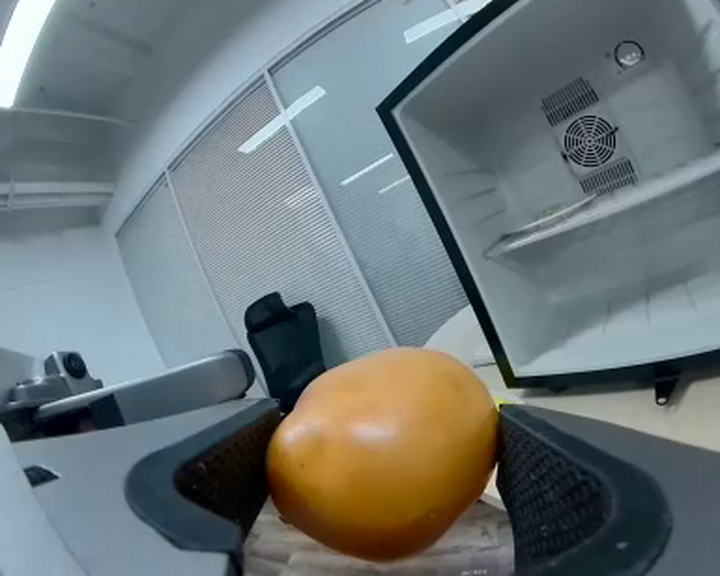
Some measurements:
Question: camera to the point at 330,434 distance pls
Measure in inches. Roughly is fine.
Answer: 3 in

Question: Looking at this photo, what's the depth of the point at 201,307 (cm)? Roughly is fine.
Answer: 201 cm

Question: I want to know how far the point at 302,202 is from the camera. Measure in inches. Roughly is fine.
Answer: 60 in

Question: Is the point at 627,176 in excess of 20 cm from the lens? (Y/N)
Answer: Y

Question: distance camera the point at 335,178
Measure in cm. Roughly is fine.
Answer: 143 cm

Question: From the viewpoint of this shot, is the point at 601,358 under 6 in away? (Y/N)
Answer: N

